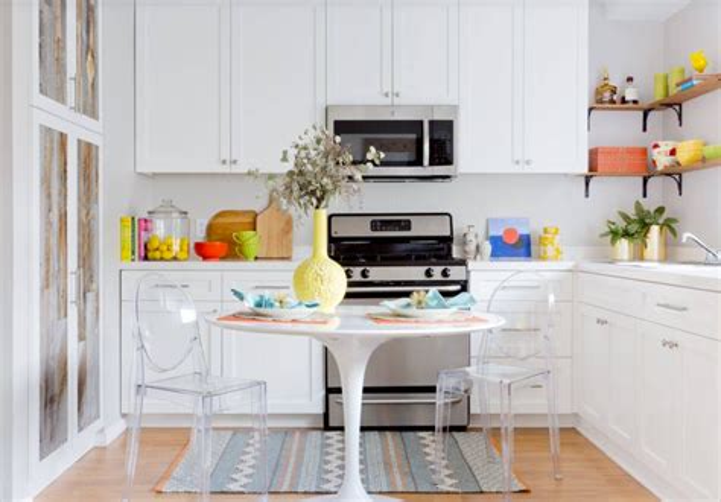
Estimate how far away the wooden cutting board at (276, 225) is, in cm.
468.8
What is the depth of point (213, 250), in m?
4.46
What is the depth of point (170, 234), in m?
4.52
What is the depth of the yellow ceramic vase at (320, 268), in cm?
289.6
